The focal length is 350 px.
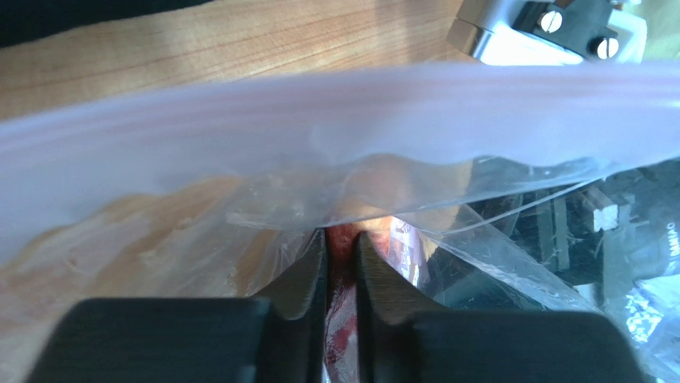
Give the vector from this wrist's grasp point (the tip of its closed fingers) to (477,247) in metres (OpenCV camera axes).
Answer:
(0.064, 0.006, 0.014)

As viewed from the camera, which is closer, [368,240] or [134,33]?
[134,33]

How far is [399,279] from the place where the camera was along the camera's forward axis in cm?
9.4

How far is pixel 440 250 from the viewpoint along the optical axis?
0.168 metres

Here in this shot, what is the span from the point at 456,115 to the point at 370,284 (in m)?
0.071

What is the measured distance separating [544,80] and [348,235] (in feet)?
0.281

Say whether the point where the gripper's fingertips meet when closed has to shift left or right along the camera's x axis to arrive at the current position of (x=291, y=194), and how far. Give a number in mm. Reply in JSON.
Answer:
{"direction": "left", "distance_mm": 19}

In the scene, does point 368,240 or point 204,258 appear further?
point 368,240

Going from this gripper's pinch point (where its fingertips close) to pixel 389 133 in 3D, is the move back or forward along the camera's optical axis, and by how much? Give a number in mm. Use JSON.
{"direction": "back", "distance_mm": 23}

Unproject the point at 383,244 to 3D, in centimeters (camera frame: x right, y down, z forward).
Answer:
(1.5, 2.0, 13.6)

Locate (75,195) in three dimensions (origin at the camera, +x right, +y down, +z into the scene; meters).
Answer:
(-0.067, 0.000, 0.084)

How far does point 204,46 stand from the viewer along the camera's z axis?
9.6 centimetres

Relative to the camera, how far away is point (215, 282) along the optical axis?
4.55 inches

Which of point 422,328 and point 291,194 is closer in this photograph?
point 422,328

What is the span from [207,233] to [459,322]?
0.094 metres

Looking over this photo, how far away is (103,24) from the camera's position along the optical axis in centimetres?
7.7

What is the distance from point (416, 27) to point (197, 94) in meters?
0.123

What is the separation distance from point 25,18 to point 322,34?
87mm

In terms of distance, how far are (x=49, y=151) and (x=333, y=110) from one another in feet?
0.254

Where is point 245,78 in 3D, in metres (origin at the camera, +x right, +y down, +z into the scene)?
(-0.031, -0.036, 0.108)

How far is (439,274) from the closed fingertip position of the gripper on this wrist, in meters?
0.053

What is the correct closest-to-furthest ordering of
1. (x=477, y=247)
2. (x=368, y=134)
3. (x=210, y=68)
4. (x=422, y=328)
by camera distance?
(x=422, y=328) → (x=210, y=68) → (x=368, y=134) → (x=477, y=247)

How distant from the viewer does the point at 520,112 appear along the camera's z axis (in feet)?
0.405

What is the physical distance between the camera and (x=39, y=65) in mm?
71

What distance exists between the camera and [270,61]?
0.114 m

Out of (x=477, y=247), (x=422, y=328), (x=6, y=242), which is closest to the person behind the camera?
(x=422, y=328)

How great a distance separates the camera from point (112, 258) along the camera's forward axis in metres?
0.089
